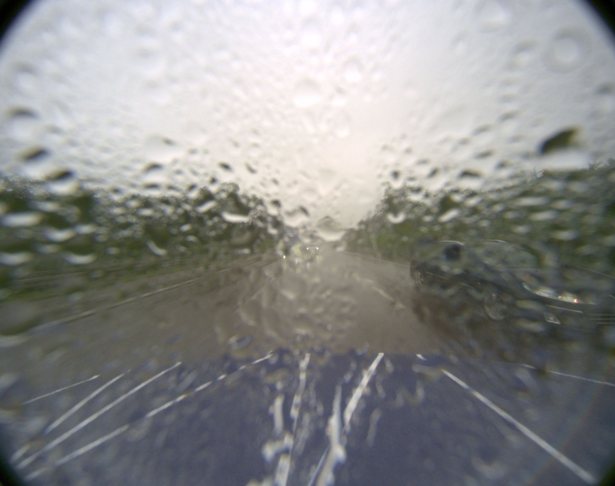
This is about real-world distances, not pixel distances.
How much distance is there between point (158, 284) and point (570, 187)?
39.5 meters

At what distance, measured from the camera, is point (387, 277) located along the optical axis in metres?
9.24

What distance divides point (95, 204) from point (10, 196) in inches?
547

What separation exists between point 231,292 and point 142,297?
2.97 meters

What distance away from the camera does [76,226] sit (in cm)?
4425

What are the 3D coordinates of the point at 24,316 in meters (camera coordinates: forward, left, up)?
(5.74, 7.56, -1.90)

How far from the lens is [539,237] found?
20.9 ft

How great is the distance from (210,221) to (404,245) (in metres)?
53.5

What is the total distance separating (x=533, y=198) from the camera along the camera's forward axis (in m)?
28.8

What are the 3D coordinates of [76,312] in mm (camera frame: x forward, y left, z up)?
(5877, 6307, -1826)

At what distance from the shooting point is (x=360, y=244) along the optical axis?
3071 centimetres

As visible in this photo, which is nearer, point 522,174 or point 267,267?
point 267,267

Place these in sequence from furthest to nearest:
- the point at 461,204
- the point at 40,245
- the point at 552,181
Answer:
the point at 461,204, the point at 552,181, the point at 40,245

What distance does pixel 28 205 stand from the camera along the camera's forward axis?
1733 inches

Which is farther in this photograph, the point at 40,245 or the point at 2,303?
the point at 40,245

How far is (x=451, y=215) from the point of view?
42739mm

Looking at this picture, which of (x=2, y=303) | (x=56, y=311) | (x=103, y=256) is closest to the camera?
(x=56, y=311)

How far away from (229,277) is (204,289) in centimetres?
291

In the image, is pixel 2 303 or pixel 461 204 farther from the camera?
pixel 461 204

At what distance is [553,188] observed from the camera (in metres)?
26.9

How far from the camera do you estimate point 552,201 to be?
83.7 feet

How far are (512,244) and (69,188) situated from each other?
8448 centimetres

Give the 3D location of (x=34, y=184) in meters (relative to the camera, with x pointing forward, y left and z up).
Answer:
(46.16, 58.59, 13.07)
